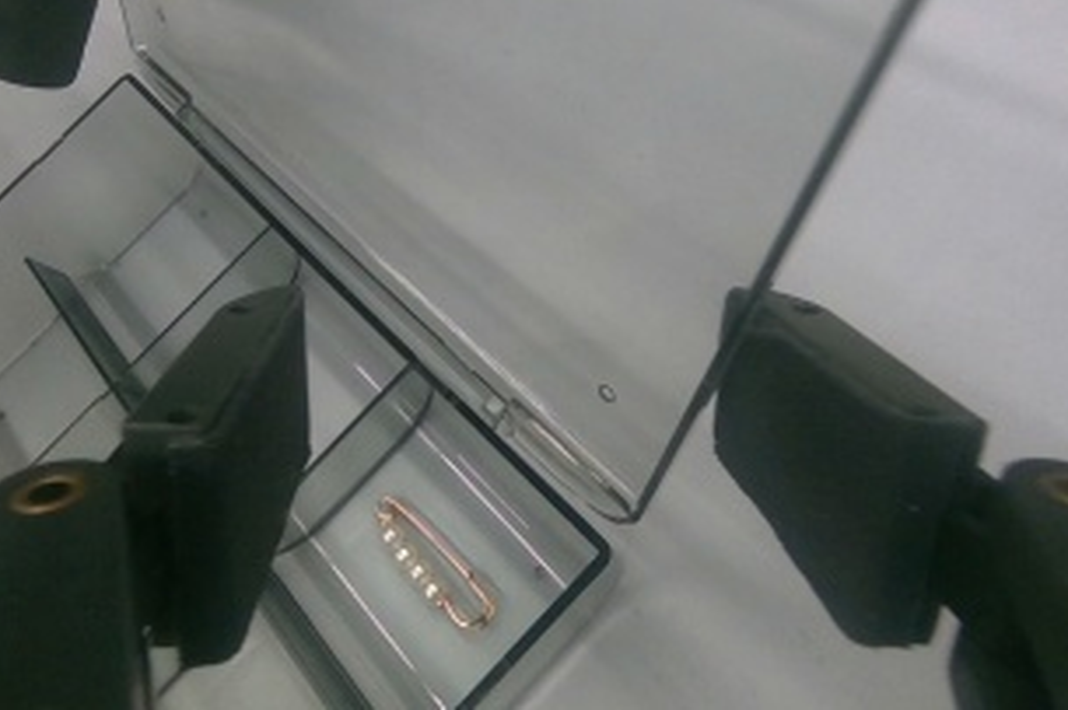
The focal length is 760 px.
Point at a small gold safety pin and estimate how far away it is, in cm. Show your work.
Pixel: (393, 508)
Endpoints: (378, 512), (490, 624)
Size in pixels = sqrt((490 - 378)**2 + (624 - 512)**2) = 158 px
True size ~ 3.7 cm
Distance = focal length * true size / size in pixels = 760 * 3.7 / 158 = 17.8 cm
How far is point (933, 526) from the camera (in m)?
0.069
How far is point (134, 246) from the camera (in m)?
0.248
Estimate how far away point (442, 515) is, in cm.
18.3
